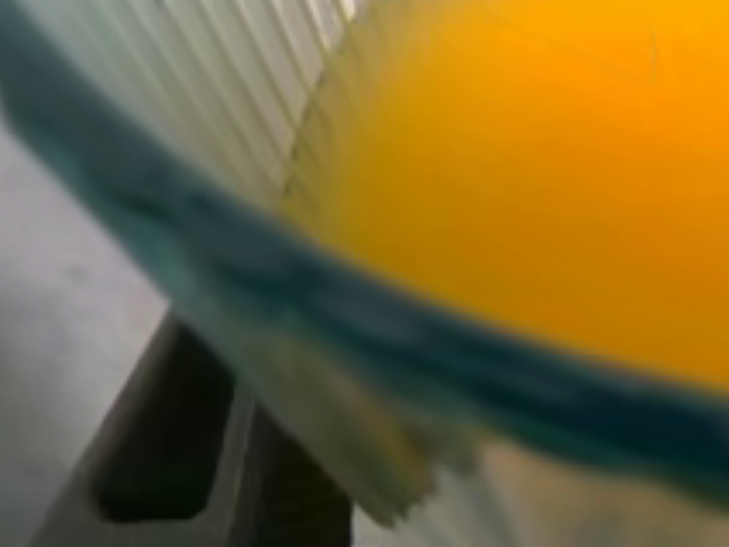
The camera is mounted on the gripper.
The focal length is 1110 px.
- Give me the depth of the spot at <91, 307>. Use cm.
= 34.5
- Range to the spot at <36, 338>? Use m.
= 0.344
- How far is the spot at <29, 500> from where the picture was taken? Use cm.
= 31.7
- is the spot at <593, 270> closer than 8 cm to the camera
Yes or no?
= No
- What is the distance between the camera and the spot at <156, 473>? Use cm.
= 9.0
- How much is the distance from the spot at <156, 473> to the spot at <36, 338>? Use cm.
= 26.4
